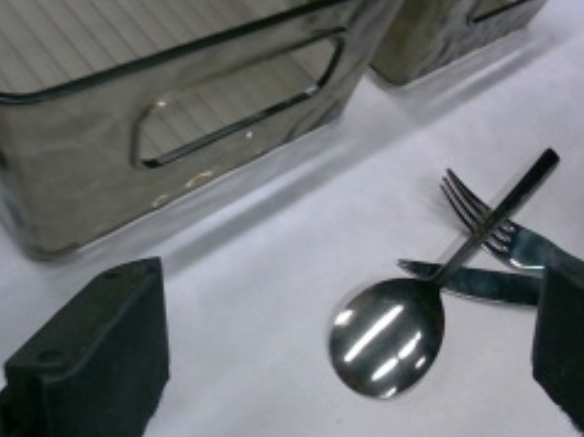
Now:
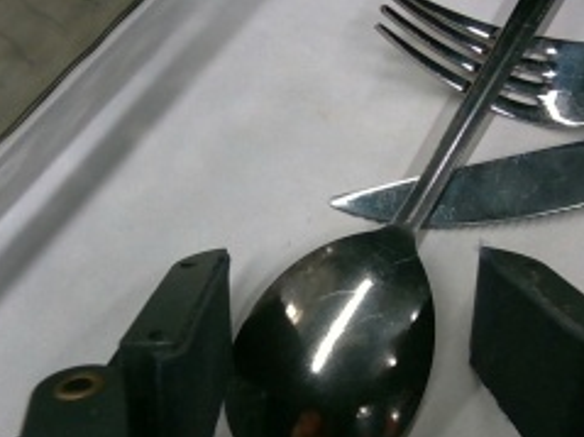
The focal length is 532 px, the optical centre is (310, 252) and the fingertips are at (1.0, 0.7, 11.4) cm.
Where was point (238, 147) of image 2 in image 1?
[354, 218]
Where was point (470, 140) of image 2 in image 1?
[469, 256]
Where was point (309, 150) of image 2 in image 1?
[389, 231]
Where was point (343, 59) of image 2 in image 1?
[412, 194]
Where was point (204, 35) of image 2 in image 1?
[344, 156]
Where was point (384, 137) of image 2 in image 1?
[428, 240]
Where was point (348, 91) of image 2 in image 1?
[413, 211]
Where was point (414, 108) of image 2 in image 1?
[444, 232]
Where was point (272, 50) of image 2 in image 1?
[379, 176]
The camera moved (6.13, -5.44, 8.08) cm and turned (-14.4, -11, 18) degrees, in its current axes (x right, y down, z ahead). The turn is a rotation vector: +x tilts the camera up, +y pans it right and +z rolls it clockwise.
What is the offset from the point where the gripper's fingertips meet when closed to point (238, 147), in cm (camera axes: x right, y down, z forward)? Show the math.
Same point in image 1: (354, 218)
Lens distortion: small
With the camera's turn undone = (354, 218) rotated by (14.4, 11, -18) degrees = (428, 47)
Disparity in x = 428 - 238 = 190 px
Pixels from centre = 428 - 310 = 118 px
Depth = (focal length × move right - pixels from centre × move ahead) / disparity = (532 × 6.13 - 118 × 8.08) / 190 = (3261.16 - 953.44) / 190 = 2307.72 / 190 = 12.1 cm
Right of the camera = (x - centre x) × depth / focal length = (238 - 310) × 12.1 / 532 = -1.6 cm
Down from the camera = (y - centre y) × depth / focal length = (147 - 252) × 12.1 / 532 = -2.4 cm
Offset = (right, down, depth) - fingertips = (-1.6, -2.4, 12.1) - (1.0, 0.7, 11.4) = (-2.6, -3.1, 0.7) cm
Would closing now pinch that exact spot? no
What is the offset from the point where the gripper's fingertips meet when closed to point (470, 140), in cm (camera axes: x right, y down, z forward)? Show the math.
Same point in image 1: (469, 256)
Lens distortion: small
With the camera's turn undone = (469, 256) rotated by (14.4, 11, -18) degrees = (567, 42)
Disparity in y = 42 - 140 = -98 px
Pixels from centre = 42 - 252 = -210 px
Depth = (focal length × move down - pixels from centre × move ahead) / disparity = (532 × (-5.44) - (-210) × 8.08) / (-98) = (-2894.08 - (-1696.8)) / (-98) = -1197.28 / (-98) = 12.2 cm
Right of the camera = (x - centre x) × depth / focal length = (470 - 310) × 12.2 / 532 = 3.7 cm
Down from the camera = (y - centre y) × depth / focal length = (140 - 252) × 12.2 / 532 = -2.6 cm
Offset = (right, down, depth) - fingertips = (3.7, -2.6, 12.2) - (1.0, 0.7, 11.4) = (2.7, -3.3, 0.8) cm
Would closing now pinch that exact spot? no
